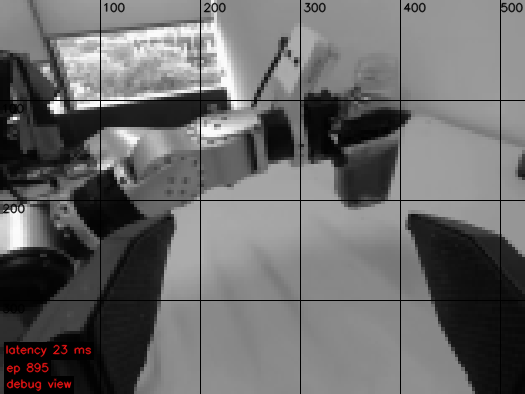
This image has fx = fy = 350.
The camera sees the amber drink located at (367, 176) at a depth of 35.5 centimeters.
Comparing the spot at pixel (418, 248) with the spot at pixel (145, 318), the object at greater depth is the spot at pixel (418, 248).
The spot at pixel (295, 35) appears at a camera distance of 27.1 centimeters.
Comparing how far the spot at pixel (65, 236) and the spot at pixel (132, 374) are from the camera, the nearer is the spot at pixel (132, 374).
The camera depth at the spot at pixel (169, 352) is 33.4 centimeters.
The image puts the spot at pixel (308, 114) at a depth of 29.6 centimeters.
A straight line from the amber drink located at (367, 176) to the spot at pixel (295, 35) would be 15.7 centimeters long.
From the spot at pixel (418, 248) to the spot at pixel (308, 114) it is 21.3 centimeters.
